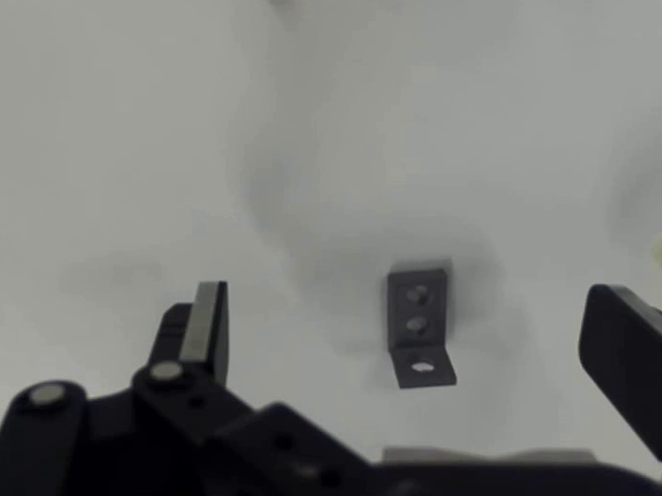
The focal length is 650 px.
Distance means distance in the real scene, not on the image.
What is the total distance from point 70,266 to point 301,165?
2.70 inches

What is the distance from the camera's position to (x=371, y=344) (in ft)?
0.620

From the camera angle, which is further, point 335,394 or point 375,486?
point 335,394

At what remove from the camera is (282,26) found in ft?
0.489

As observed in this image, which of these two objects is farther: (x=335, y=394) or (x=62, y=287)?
(x=335, y=394)

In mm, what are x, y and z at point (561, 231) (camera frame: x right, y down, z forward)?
(60, -4, 178)

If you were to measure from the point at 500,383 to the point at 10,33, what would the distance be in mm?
162

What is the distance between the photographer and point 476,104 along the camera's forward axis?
0.161 meters

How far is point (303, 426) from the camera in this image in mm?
94

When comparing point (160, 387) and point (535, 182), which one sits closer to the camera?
point (160, 387)

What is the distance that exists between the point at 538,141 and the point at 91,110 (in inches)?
4.35

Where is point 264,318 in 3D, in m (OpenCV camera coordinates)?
(-0.019, 0.020, 0.183)

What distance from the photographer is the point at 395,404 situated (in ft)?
0.652

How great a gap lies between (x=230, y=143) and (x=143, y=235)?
3.5cm

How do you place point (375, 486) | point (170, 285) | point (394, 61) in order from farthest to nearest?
point (170, 285) > point (394, 61) > point (375, 486)

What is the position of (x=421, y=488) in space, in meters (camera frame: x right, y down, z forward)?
(0.011, 0.029, 0.082)

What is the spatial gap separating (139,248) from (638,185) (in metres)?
0.130

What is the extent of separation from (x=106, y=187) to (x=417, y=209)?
0.081 m

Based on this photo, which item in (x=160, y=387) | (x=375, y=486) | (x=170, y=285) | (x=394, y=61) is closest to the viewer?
(x=375, y=486)

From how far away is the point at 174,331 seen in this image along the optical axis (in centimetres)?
13.1

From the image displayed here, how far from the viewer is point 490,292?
0.184m

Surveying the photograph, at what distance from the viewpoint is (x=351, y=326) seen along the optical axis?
18.6 centimetres

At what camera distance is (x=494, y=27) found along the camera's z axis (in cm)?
15.3
